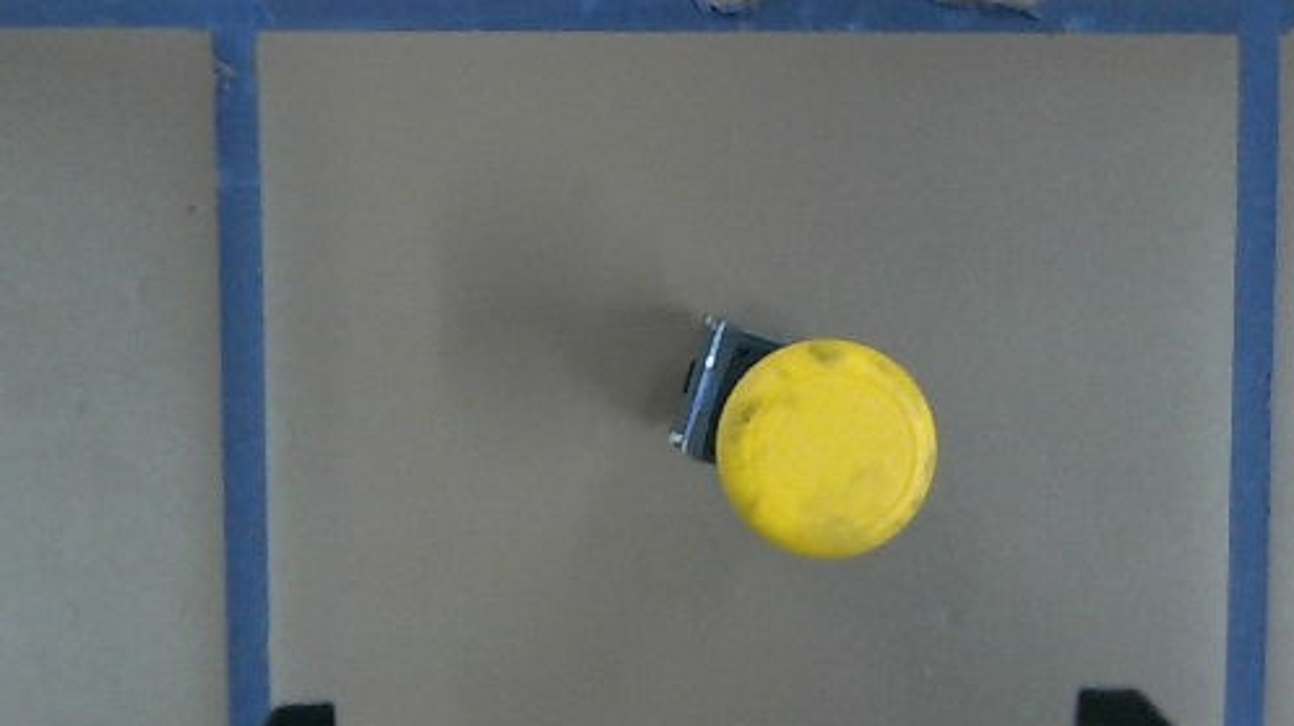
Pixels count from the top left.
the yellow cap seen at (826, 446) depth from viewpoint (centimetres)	20.9
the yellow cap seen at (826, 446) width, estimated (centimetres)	3.8
